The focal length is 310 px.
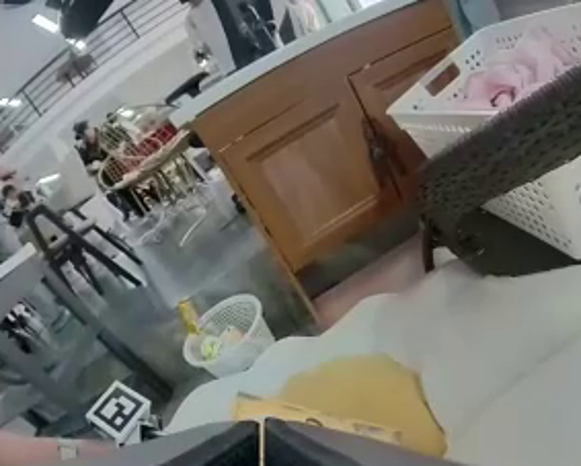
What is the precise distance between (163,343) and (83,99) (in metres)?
5.978

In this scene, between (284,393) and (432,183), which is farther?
(284,393)

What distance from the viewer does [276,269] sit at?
3.514ft

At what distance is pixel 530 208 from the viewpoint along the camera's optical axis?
1.008ft

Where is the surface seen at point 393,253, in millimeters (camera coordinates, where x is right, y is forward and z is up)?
(324, 958, -62)

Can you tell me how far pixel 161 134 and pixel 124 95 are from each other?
10.696 ft

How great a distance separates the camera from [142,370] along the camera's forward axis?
1.060 m

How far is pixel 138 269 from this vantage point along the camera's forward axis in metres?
1.826

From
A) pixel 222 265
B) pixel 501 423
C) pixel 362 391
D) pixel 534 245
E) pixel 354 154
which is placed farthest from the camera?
pixel 222 265

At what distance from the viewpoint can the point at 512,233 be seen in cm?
35.9

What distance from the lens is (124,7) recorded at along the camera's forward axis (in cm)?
469.9

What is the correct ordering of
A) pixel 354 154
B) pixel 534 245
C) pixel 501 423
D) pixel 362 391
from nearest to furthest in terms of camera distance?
pixel 501 423
pixel 534 245
pixel 362 391
pixel 354 154

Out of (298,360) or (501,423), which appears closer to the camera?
(501,423)

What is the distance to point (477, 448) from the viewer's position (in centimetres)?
27.2

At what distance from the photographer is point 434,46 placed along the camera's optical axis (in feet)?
1.815

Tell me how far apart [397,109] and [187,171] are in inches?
126.34

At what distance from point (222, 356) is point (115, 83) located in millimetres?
6160

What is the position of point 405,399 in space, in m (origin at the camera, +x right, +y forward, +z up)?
(0.176, 0.415, -0.245)

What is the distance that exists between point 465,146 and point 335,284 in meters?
0.759

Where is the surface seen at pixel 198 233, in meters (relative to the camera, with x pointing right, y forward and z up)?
(-0.548, 1.790, 0.004)

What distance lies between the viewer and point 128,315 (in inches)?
51.68

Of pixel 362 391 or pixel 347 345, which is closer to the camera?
pixel 362 391

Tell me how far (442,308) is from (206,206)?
2.111m
